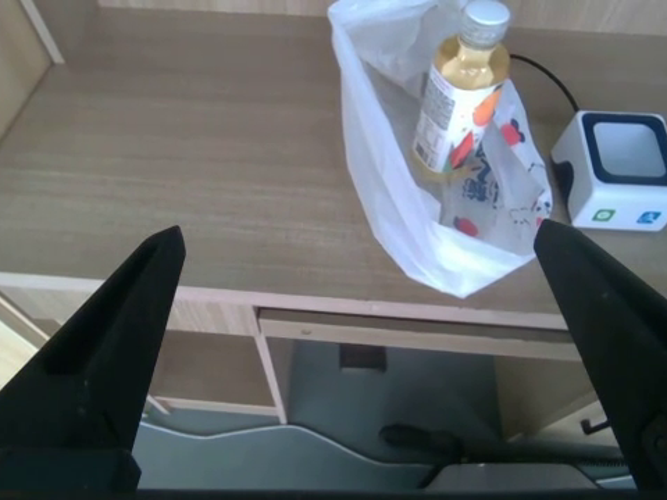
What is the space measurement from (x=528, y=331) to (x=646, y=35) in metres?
0.500

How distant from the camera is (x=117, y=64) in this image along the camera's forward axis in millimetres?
598

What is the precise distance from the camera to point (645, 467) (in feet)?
0.291

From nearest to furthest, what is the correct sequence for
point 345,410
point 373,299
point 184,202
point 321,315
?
point 373,299 → point 184,202 → point 321,315 → point 345,410

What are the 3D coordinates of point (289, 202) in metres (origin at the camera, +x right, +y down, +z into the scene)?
(-0.047, -0.050, 0.484)

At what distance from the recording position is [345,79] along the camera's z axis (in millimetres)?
441

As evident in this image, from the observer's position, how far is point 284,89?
587 millimetres

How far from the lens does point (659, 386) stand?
0.278ft

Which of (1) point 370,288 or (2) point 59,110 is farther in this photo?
(2) point 59,110

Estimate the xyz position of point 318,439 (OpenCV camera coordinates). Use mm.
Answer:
(-34, 417, 1001)

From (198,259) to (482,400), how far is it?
0.858 meters

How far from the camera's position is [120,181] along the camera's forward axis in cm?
48.8

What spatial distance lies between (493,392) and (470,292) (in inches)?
31.18

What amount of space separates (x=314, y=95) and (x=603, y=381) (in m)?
0.537

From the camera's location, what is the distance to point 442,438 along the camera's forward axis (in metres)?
1.015

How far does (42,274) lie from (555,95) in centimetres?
63.4

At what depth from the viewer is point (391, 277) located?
17.25 inches

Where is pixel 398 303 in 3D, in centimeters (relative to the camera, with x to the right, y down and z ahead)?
(5.8, 4.9, 42.2)

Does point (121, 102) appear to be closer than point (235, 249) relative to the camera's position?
No

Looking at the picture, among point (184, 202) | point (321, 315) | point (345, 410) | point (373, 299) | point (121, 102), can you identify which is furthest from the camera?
point (345, 410)

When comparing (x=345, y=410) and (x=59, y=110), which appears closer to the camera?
(x=59, y=110)

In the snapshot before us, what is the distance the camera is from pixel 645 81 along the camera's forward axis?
633 millimetres

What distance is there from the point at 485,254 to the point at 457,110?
15.2cm
